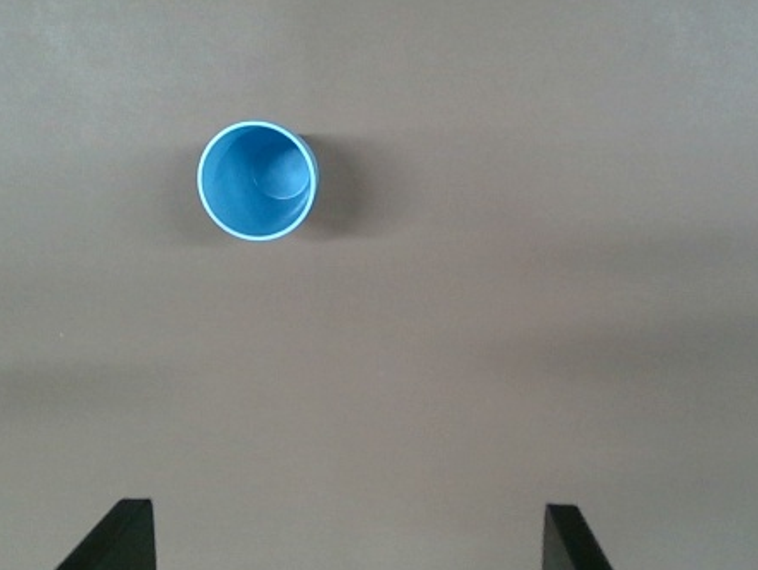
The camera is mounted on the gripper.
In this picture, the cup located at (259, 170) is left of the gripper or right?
left

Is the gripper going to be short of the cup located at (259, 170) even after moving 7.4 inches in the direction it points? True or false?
true

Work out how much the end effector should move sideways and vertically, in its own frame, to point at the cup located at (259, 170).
3.9 inches to the left, then 4.0 inches up

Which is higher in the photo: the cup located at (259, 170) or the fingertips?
the cup located at (259, 170)

